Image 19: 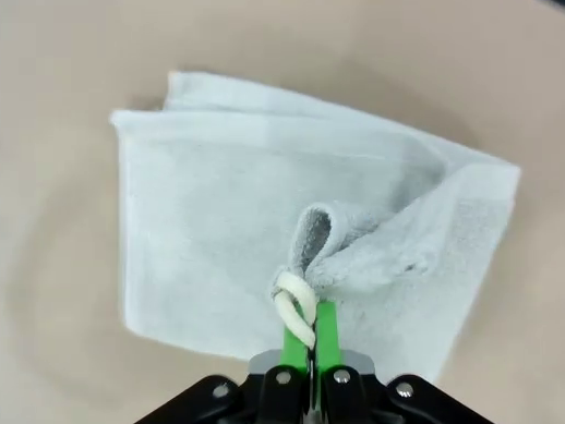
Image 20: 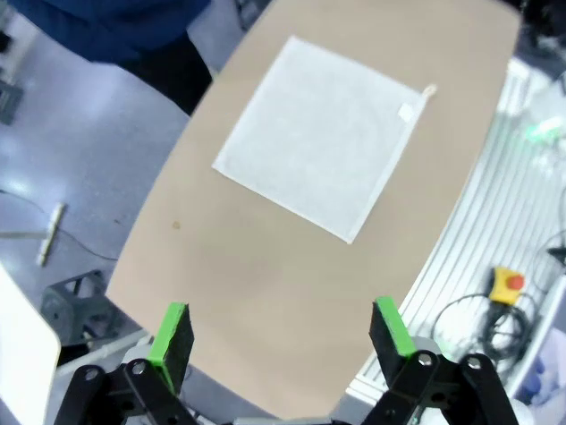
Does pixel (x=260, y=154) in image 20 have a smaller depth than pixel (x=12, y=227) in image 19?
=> No
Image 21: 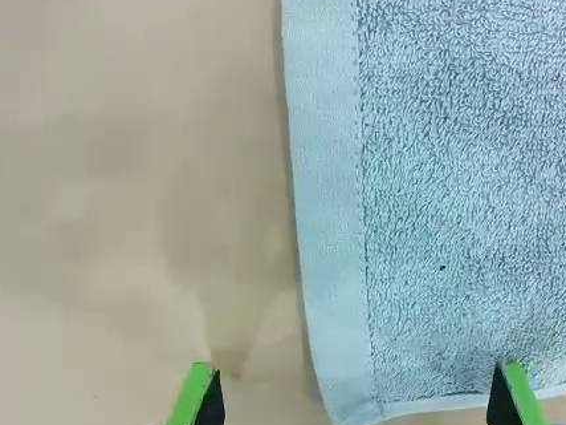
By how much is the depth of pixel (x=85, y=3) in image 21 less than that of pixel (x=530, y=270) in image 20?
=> 55.9 cm
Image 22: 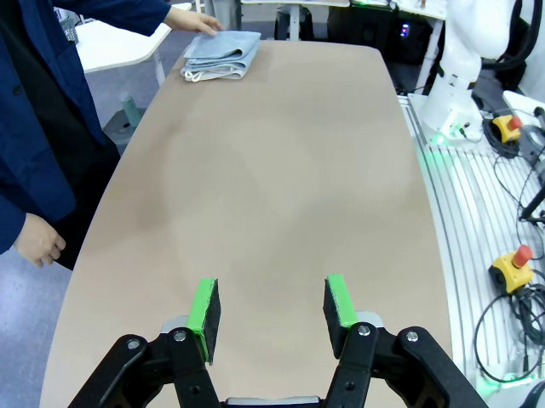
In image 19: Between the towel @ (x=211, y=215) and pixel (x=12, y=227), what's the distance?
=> About 16.7 cm
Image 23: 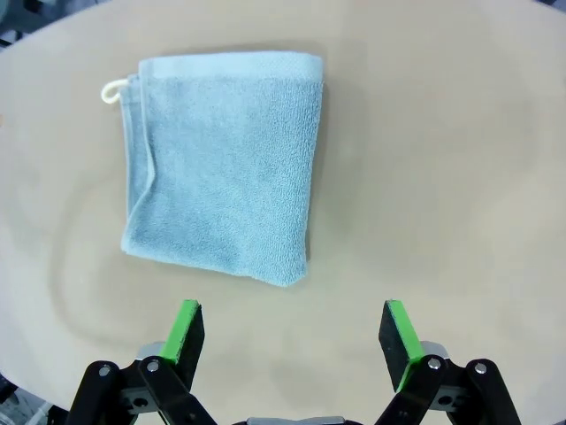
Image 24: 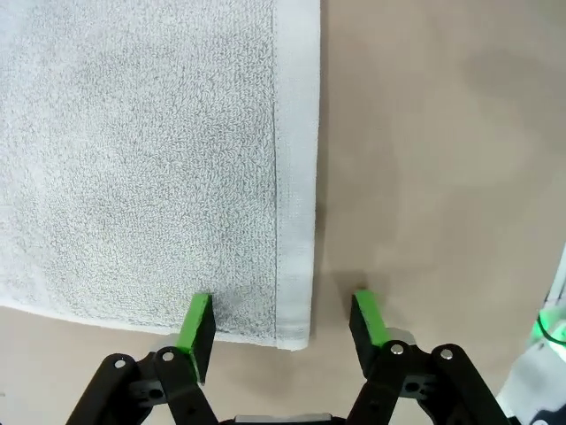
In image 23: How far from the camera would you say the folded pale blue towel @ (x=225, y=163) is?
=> About 26.6 cm
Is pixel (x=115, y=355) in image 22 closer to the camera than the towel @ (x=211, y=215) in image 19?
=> Yes
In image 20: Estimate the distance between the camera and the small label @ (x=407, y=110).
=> About 62.9 cm
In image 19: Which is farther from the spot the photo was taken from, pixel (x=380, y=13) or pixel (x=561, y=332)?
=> Pixel (x=561, y=332)
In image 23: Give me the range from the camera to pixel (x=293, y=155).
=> About 24.5 cm
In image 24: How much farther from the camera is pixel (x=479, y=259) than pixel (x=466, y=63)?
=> About 2.9 cm
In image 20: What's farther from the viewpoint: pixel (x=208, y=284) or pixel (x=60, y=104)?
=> Pixel (x=60, y=104)
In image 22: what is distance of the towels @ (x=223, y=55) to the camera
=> About 72.1 cm
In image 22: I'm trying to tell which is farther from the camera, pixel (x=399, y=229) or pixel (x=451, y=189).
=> Pixel (x=451, y=189)
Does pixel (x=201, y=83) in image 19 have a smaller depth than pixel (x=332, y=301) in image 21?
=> No
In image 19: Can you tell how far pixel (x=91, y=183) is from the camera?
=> About 24.2 cm
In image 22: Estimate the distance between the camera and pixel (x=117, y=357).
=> About 8.4 cm
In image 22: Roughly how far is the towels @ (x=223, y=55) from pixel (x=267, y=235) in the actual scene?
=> About 51.6 cm
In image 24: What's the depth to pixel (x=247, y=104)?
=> About 12.0 cm
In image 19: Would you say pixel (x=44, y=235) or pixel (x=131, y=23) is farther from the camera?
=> Pixel (x=44, y=235)
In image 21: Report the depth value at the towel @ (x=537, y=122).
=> About 11.2 cm
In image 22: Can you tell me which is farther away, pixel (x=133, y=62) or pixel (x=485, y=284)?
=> Pixel (x=133, y=62)
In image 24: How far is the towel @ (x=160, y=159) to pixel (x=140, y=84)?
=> About 3.4 cm
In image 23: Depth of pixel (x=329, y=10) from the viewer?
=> About 22.9 cm
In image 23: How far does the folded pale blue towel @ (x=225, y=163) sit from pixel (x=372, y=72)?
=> About 14.5 cm
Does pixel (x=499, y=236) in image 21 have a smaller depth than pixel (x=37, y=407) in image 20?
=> Yes
